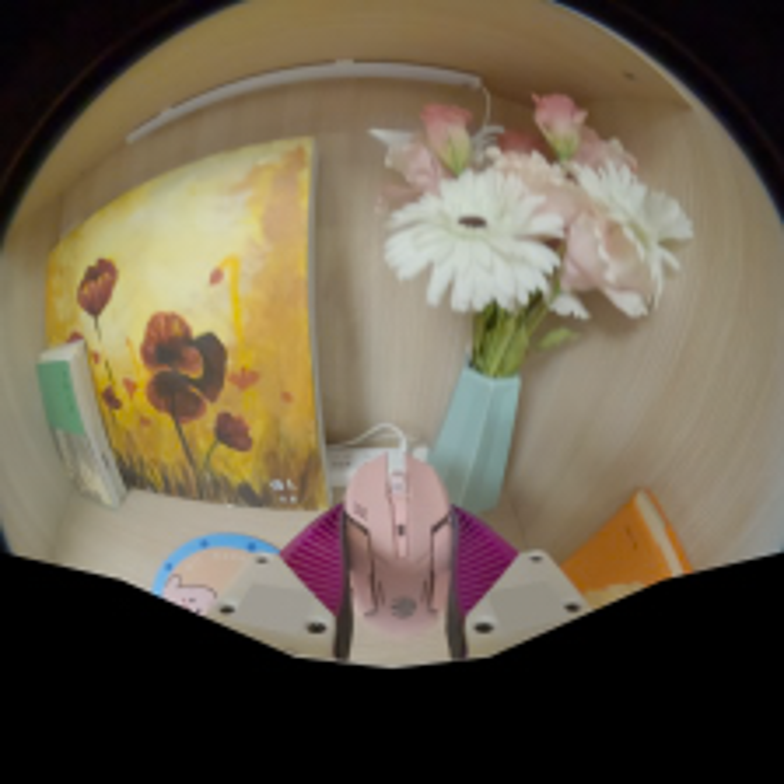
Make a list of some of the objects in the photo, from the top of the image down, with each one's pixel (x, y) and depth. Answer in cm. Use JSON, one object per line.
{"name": "artificial flower bouquet", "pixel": [519, 225], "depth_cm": 14.3}
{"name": "yellow poppy painting", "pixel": [187, 295], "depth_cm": 23.3}
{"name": "light blue vase", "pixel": [470, 449], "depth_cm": 27.1}
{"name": "white power strip", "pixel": [341, 463], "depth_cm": 38.2}
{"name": "round blue cartoon coaster", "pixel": [197, 572], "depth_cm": 24.9}

